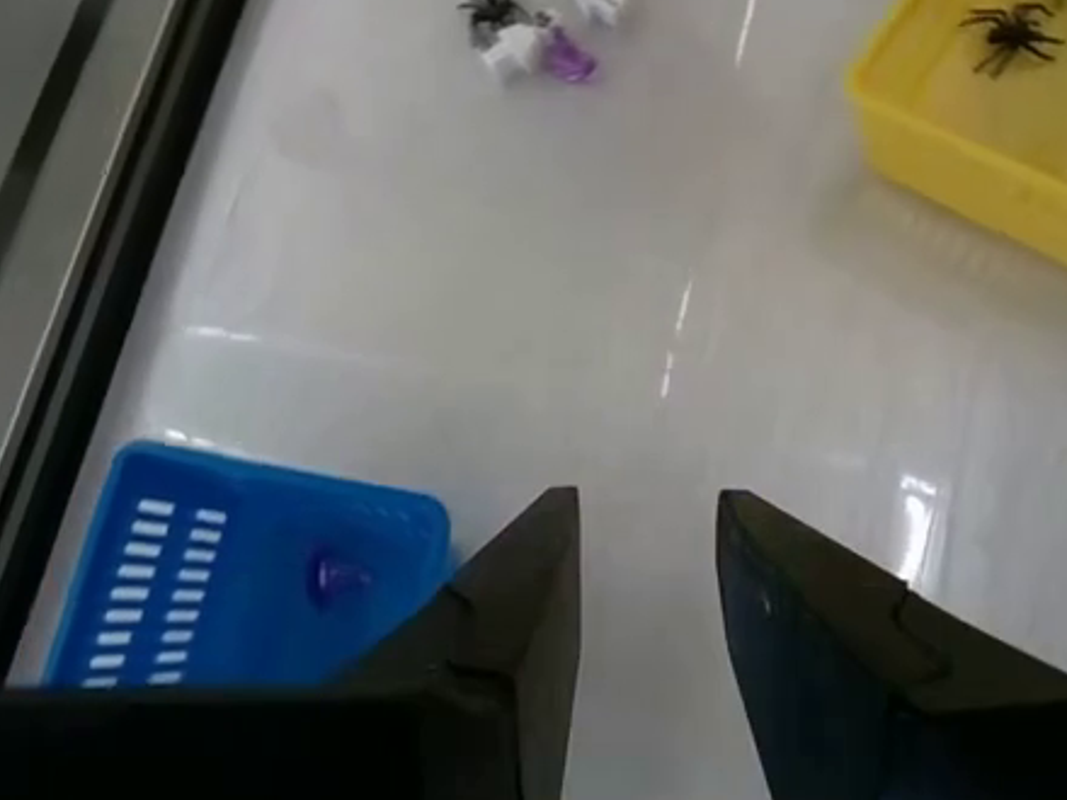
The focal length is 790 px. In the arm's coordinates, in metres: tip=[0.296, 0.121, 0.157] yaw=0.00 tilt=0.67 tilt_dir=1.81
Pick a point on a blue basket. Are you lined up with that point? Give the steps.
Blue basket: pixel (246, 585)
Going straight down, the gripper lands at: (701, 584)
Error right in the image ≈ -0.162 m
Error up in the image ≈ 0.000 m
Image right, in the arm's axes = (cos(yaw), sin(yaw)) = (cos(0.00), sin(0.00)) = (1.000, 0.000)
Image up, in the arm's axes = (-sin(yaw), cos(yaw)) = (0.000, 1.000)
Move = error right × image right + error up × image up = -0.162 × (1.000, 0.000) + 0.000 × (0.000, 1.000) = (-0.162, 0.000) m
Target = tip + move = (0.296, 0.121) + (-0.162, 0.000) = (0.134, 0.121) m
Distance to move = √((-0.162)² + 0.000²) = 0.162 m
Lined up (within 0.02 m)? 0.162 ≥ 0.02, so no
